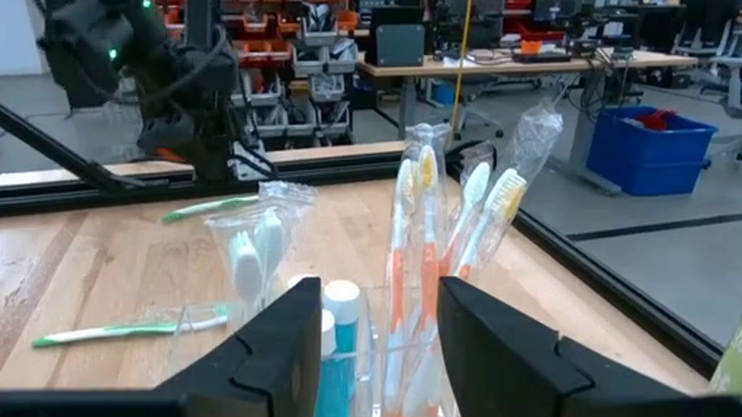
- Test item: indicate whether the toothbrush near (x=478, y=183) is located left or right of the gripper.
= right
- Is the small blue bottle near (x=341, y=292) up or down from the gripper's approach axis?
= down
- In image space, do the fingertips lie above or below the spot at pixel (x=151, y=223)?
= below
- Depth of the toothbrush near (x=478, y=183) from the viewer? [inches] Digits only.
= 13.0
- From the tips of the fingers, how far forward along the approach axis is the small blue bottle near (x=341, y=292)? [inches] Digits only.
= 6.8
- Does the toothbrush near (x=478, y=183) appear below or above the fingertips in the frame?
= above
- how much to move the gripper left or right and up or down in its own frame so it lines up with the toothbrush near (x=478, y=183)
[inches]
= right: 3.5 and down: 1.6
